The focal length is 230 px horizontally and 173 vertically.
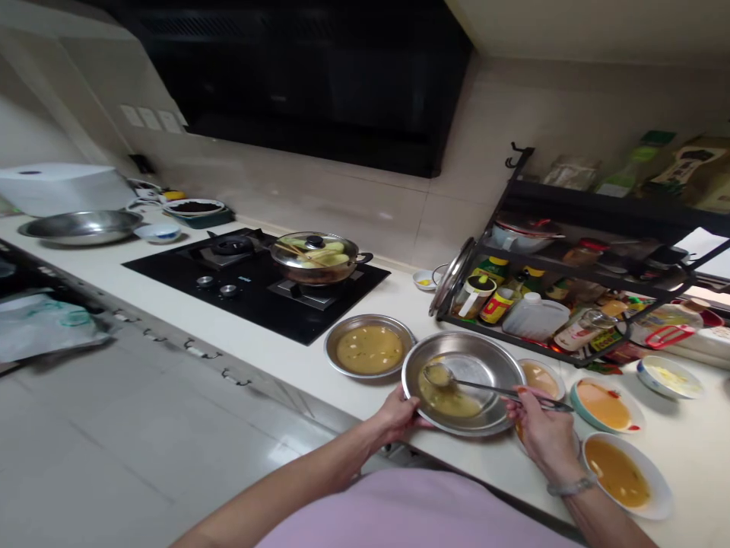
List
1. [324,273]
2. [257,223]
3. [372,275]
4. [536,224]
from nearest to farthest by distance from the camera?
[536,224]
[324,273]
[372,275]
[257,223]

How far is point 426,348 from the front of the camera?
52.3 cm

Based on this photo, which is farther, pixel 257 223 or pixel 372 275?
pixel 257 223

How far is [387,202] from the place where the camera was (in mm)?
1093

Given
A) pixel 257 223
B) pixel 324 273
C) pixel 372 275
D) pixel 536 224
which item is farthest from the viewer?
pixel 257 223

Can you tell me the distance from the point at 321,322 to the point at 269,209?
3.137 ft

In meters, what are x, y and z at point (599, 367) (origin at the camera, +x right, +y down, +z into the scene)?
(0.626, 0.330, 0.522)

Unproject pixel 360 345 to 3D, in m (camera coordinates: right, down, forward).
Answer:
(-0.006, 0.237, 0.599)

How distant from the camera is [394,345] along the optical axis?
1.964ft

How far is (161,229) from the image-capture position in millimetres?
1119

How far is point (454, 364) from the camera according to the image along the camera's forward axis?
0.547m

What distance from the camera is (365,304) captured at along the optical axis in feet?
2.560

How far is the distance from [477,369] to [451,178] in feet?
2.149

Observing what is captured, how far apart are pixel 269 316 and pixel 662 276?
3.023 ft

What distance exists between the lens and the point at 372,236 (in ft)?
3.601

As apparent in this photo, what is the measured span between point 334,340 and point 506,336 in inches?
19.56

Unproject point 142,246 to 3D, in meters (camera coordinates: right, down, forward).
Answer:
(-0.833, -0.141, 1.062)

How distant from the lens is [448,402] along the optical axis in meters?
0.476

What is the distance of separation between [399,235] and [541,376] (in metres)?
0.849

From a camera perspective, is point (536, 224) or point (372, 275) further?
point (372, 275)

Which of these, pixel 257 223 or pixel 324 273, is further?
pixel 257 223

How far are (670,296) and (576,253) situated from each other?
0.202 metres

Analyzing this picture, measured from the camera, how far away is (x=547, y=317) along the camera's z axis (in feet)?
1.748
